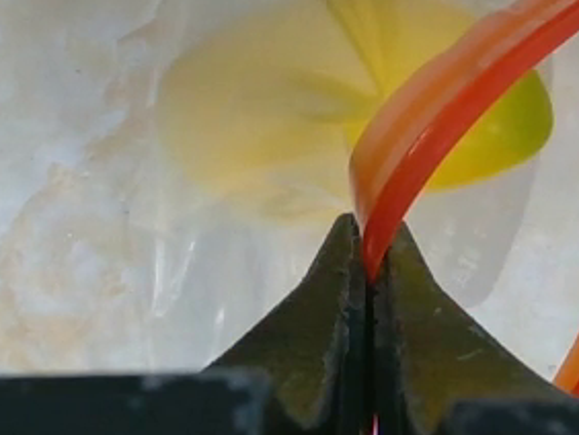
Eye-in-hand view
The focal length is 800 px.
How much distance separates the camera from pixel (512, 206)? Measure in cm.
I'd estimate 35.8 cm.

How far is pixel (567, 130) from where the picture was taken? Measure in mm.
Around 358 mm.

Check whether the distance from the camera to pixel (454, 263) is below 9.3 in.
no

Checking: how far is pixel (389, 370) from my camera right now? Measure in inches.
3.3 in from the camera.

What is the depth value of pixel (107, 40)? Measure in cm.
Somewhere near 32.0 cm.

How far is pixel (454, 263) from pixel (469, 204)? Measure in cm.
2.8 cm

